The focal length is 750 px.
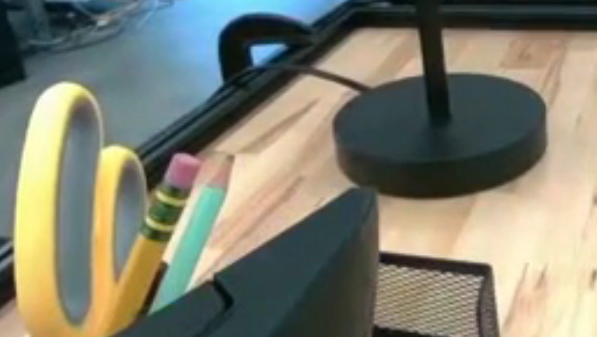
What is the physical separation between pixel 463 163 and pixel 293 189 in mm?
120

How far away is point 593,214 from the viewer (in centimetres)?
42.7

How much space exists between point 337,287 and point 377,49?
0.678m

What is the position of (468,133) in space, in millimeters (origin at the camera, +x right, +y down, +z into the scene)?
(113, -23, 491)

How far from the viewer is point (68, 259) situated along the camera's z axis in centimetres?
21.3

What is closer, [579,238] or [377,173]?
[579,238]

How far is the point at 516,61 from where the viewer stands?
0.664 m

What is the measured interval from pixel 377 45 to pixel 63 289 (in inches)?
23.18

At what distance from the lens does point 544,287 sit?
1.245 ft

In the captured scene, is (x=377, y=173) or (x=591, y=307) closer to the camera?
(x=591, y=307)

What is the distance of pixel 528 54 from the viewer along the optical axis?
0.672m

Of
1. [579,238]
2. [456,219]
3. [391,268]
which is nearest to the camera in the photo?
[391,268]

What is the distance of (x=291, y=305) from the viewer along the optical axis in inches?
2.85

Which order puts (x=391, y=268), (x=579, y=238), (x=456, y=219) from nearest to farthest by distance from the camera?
1. (x=391, y=268)
2. (x=579, y=238)
3. (x=456, y=219)

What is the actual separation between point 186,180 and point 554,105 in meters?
0.411

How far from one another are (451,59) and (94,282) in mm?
525

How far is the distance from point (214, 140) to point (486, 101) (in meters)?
0.215

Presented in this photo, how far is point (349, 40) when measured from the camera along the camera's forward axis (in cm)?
78.1

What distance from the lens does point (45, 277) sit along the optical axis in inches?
8.09

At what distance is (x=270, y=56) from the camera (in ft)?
2.365

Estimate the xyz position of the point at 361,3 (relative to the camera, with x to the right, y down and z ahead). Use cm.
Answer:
(7.0, -18.4, 83.2)

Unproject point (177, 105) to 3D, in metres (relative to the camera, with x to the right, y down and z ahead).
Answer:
(-0.426, -0.237, 2.909)
